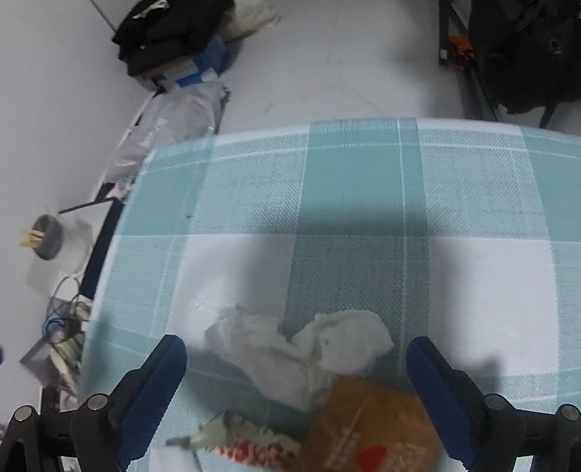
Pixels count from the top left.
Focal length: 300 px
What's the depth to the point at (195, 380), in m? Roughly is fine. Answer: 0.15 metres
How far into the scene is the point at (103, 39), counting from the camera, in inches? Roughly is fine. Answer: 31 inches
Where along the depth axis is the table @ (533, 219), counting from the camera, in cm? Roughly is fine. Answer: 12 centimetres
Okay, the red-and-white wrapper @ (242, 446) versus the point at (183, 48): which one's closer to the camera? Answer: the red-and-white wrapper @ (242, 446)
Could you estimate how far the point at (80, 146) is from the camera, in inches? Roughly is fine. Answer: 32 inches
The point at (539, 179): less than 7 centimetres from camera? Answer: no
